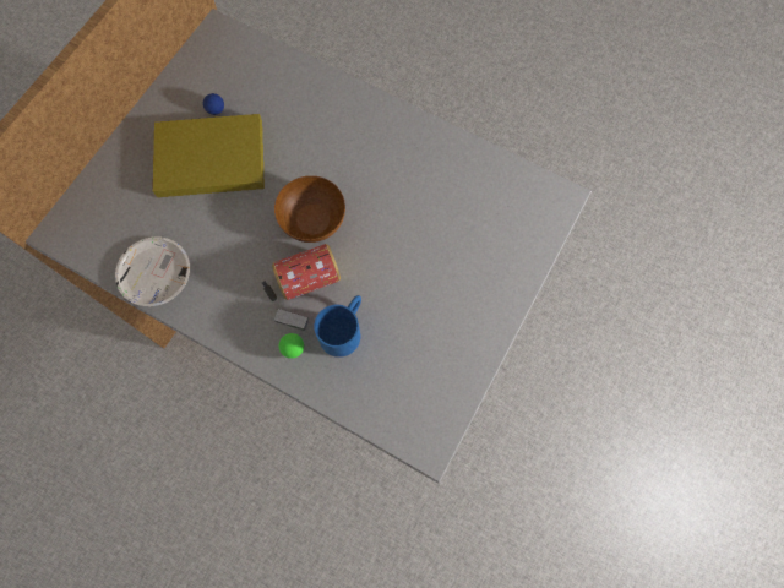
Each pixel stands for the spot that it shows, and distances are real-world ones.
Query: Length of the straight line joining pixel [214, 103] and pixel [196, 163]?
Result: 5.3 inches
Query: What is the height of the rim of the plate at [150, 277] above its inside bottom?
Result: 0.4 inches
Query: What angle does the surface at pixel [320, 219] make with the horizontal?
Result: 0 degrees
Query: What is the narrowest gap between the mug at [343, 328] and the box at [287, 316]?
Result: 1.1 inches
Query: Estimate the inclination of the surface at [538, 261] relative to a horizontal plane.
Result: 0 degrees
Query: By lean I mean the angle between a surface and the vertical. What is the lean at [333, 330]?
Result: 90 degrees
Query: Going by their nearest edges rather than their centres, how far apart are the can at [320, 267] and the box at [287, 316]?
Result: 0.8 inches
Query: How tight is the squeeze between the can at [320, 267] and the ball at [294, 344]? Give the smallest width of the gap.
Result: 2.5 inches
